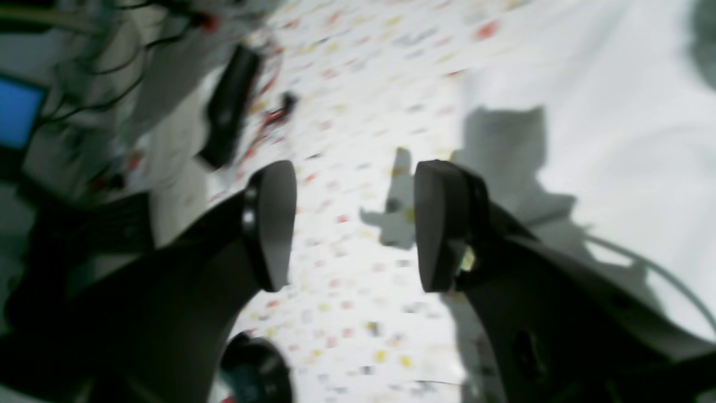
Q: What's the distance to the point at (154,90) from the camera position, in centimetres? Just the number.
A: 71.3
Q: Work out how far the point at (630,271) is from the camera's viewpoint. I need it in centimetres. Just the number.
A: 16.1
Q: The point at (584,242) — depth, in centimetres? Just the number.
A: 17.6
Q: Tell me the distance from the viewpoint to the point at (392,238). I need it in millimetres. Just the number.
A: 267
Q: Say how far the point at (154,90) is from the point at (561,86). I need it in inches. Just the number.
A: 32.2
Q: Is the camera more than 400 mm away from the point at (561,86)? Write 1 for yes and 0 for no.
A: 0
